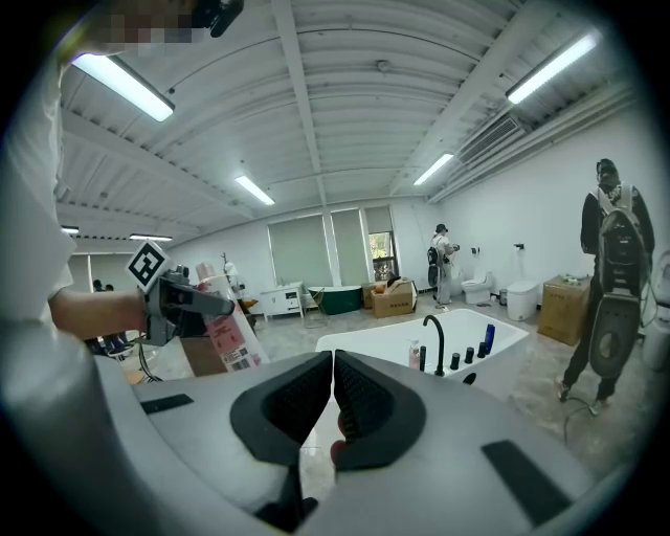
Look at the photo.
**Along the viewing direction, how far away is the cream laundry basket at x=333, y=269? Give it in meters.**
There isn't a cream laundry basket in this view.

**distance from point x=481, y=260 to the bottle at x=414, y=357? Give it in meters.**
Around 3.87 meters.

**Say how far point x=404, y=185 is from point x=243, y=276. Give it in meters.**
My estimate is 5.11 meters.

